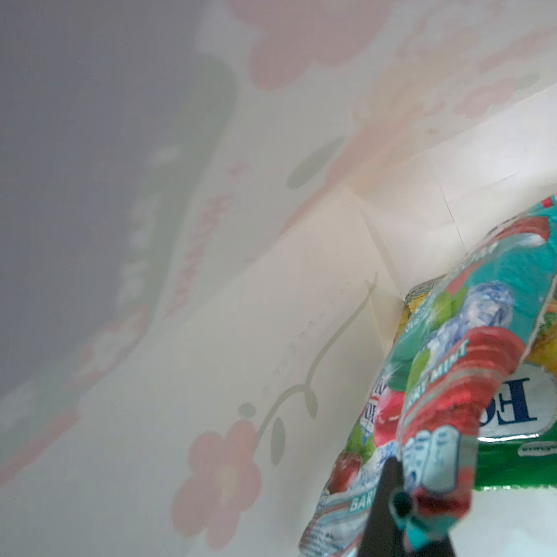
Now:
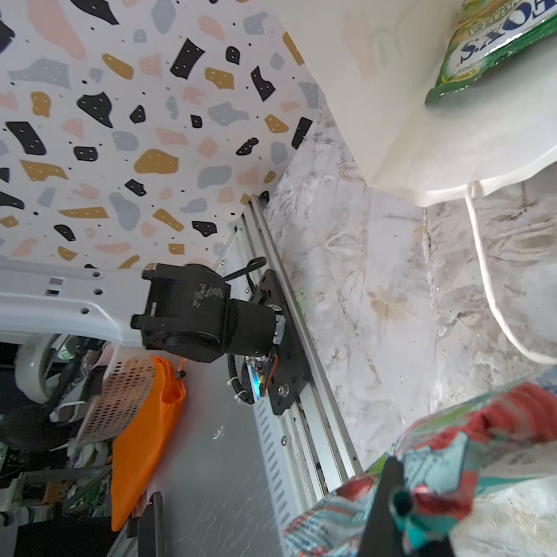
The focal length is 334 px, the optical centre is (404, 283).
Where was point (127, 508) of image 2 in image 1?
out of view
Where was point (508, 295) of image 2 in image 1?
out of view
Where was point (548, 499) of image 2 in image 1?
out of view
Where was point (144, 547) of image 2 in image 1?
out of view
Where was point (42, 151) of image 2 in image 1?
out of view
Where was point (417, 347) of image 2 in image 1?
out of view
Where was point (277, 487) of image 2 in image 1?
out of view
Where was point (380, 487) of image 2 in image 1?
on the gripper
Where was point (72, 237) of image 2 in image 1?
out of view
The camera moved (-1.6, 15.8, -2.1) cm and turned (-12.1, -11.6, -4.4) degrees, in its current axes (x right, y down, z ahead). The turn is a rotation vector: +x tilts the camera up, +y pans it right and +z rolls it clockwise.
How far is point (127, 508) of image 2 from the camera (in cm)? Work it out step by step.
In image 1: out of view, so can't triangulate
Depth by eye ~ 60.8 cm
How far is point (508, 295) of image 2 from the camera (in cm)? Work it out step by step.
In image 1: out of view, so can't triangulate
Depth by eye ~ 24.6 cm
